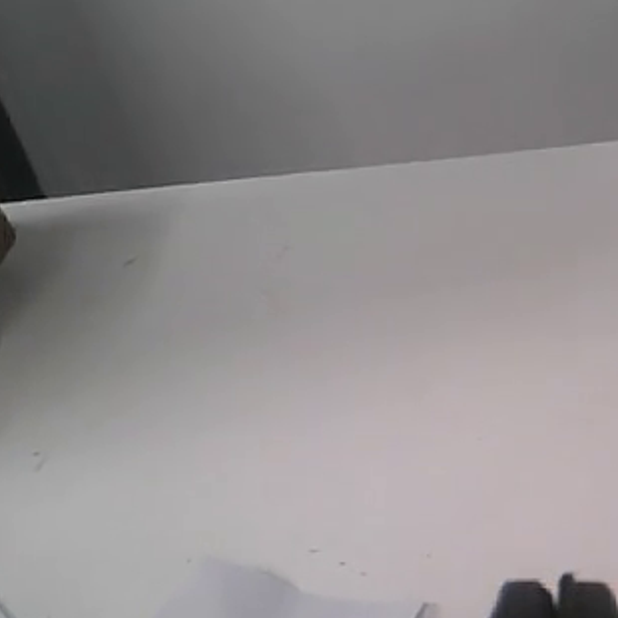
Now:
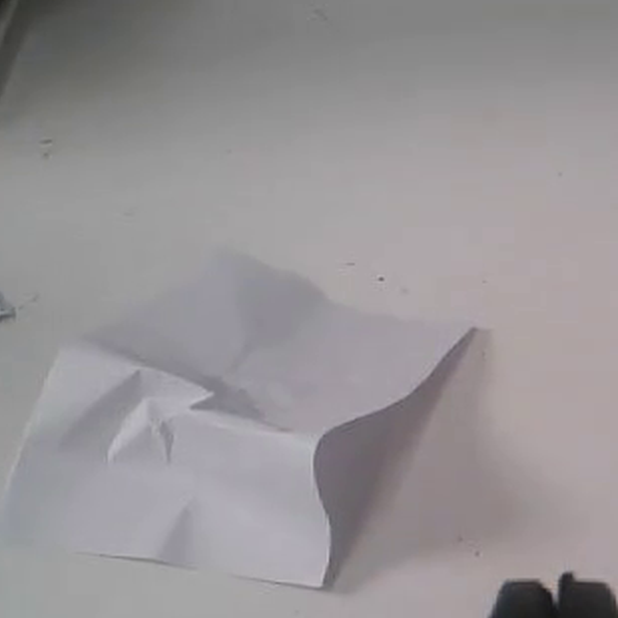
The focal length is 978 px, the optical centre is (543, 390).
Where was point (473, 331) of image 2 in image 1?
[424, 608]
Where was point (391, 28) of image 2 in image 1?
[325, 301]
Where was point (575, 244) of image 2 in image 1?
[500, 508]
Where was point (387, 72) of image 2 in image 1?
[326, 348]
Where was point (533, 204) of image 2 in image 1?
[462, 471]
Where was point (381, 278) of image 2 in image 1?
[341, 563]
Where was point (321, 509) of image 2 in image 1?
out of view
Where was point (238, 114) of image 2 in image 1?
[201, 406]
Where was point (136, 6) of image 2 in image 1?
[98, 301]
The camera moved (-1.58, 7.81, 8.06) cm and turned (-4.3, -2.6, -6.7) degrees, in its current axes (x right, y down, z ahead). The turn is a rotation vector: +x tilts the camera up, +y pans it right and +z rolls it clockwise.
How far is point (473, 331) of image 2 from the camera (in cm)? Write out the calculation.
Match in image 1: (424, 608)
Lens distortion: small
Corrected for the turn = (424, 608) rotated by (4.3, 2.6, 6.7) degrees = (450, 519)
Disparity in y = 519 - 331 = 188 px
Pixels from centre = 519 - 390 = 129 px
Depth = (focal length · move down - pixels from centre · move ahead) / disparity = (978 · 7.81 - 129 · 8.06) / 188 = (7638.18 - 1039.74) / 188 = 6598.44 / 188 = 35.1 cm
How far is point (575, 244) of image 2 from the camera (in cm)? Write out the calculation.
Match in image 1: (500, 508)
Lens distortion: small
Corrected for the turn = (500, 508) rotated by (4.3, 2.6, 6.7) degrees = (535, 431)
Disparity in y = 431 - 244 = 187 px
Pixels from centre = 431 - 390 = 41 px
Depth = (focal length · move down - pixels from centre · move ahead) / disparity = (978 · 7.81 - 41 · 8.06) / 187 = (7638.18 - 330.46) / 187 = 7307.72 / 187 = 39.1 cm
